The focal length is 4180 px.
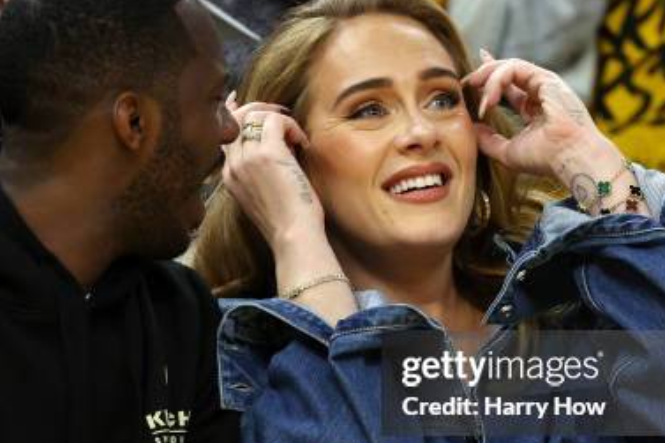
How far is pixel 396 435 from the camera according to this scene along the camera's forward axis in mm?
6124

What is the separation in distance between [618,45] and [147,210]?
168 inches

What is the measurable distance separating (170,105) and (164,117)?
18 millimetres

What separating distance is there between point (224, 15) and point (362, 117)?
1.99 meters

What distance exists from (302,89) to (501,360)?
752mm

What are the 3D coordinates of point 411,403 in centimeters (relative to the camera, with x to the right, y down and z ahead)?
(12, 27, 625)

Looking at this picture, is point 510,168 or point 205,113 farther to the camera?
point 510,168

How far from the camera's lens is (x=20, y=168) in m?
5.67

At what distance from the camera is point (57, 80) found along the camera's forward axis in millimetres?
5612

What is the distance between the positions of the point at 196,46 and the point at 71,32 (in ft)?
0.88

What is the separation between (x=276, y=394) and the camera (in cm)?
629

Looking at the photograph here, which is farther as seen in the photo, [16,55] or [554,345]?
[554,345]

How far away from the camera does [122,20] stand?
5633 mm

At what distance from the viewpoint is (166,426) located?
5.86 m

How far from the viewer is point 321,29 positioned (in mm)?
7187

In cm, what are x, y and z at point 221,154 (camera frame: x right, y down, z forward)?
(-16, -10, 617)

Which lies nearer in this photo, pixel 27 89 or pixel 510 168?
pixel 27 89

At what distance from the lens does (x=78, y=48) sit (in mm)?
5593

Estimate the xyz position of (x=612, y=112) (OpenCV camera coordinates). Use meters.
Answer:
(0.67, -0.26, 9.93)

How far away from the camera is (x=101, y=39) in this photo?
561cm

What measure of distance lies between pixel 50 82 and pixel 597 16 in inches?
172
